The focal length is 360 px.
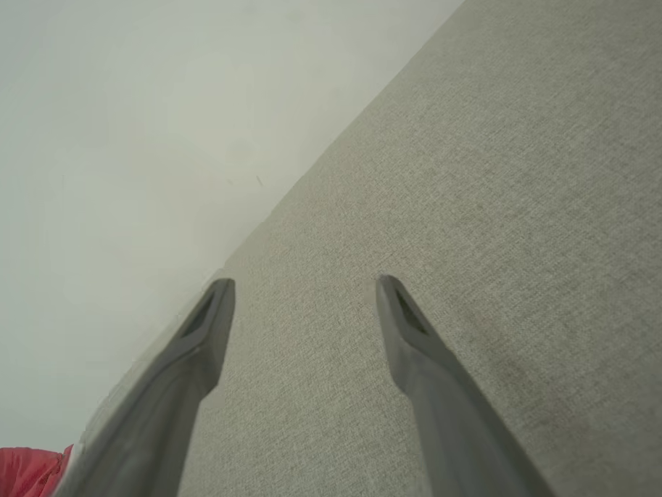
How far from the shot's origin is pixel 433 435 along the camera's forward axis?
0.217 feet

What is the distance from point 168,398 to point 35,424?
1.20 m

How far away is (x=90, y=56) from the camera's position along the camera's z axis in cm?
51.1

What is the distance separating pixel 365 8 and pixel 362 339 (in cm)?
51.1

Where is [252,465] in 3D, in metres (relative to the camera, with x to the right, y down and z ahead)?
(-0.049, 0.136, 0.209)

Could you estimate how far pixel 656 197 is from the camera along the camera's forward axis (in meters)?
0.14

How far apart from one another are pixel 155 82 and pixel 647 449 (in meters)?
0.65

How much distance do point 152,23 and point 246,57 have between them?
134 millimetres

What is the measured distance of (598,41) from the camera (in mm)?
203

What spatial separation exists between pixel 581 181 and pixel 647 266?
51 mm

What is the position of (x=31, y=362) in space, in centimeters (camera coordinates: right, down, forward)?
(-70.4, 26.5, 77.2)

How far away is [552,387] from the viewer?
5.02 inches

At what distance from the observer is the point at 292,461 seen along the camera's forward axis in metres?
0.19

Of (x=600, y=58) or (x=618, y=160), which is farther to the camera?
(x=600, y=58)

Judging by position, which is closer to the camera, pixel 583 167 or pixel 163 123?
pixel 583 167

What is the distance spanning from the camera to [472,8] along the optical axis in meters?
0.35

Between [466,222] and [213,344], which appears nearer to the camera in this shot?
[213,344]

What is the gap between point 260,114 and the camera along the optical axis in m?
0.58

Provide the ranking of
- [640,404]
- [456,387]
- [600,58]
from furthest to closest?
[600,58]
[640,404]
[456,387]

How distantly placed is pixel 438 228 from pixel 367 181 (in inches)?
3.96

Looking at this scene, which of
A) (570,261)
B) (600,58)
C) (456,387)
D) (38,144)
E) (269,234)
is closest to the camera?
(456,387)

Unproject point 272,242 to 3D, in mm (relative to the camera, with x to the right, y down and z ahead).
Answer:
(-63, -6, 381)

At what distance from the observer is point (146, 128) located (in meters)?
0.57
